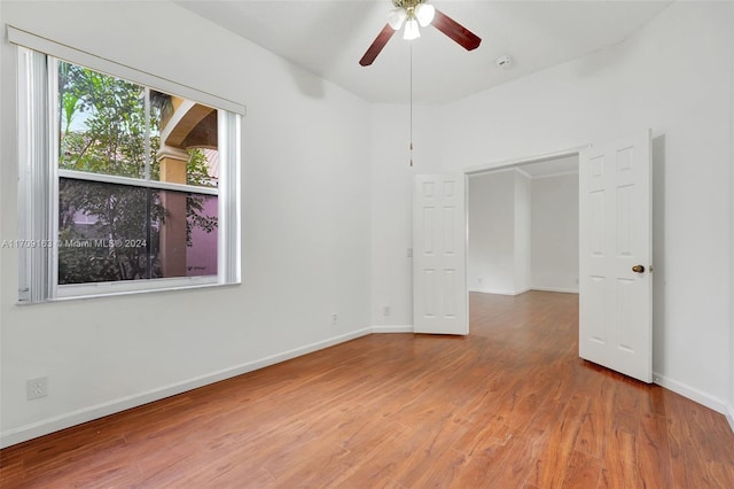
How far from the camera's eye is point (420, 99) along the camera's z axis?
161 inches

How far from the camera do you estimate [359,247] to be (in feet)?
13.2

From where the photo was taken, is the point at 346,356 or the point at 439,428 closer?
the point at 439,428

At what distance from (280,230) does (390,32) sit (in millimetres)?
1943

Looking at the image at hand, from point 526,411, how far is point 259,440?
1.77 meters

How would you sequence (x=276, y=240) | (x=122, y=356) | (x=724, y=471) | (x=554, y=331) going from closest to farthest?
1. (x=724, y=471)
2. (x=122, y=356)
3. (x=276, y=240)
4. (x=554, y=331)

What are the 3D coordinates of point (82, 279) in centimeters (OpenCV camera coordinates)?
(-193, 24, 213)

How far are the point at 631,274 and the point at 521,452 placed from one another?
192cm

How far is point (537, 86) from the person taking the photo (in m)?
3.51

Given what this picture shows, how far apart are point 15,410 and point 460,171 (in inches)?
172

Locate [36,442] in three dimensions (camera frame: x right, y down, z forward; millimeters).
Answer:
(-1944, 1162, 1854)

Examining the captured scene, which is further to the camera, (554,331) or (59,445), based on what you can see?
(554,331)

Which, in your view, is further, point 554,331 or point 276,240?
point 554,331

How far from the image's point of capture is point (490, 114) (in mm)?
3887

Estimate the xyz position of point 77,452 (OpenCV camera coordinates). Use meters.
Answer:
(-1.62, 1.17, 1.77)

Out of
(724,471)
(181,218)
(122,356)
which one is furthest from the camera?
(181,218)

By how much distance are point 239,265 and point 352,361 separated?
1.44 m

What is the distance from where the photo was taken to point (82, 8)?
2.05 metres

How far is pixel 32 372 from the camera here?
1.88 m

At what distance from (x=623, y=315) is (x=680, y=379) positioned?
56cm

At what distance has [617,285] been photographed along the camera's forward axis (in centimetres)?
281

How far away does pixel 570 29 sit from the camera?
277cm

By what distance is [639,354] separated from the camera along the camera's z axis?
2629 mm
